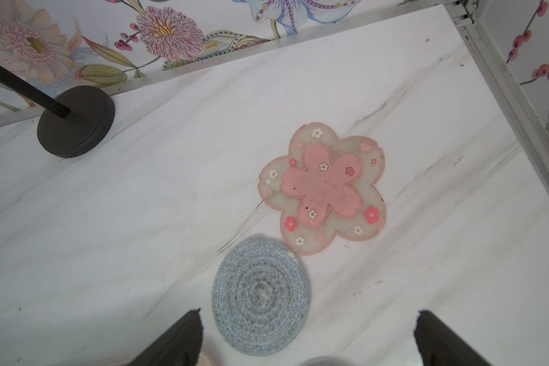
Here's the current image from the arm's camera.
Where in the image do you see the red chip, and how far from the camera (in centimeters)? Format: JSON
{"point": null, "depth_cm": null}
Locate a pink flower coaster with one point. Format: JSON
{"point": [323, 187]}
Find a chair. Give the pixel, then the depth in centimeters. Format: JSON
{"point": null, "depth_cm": null}
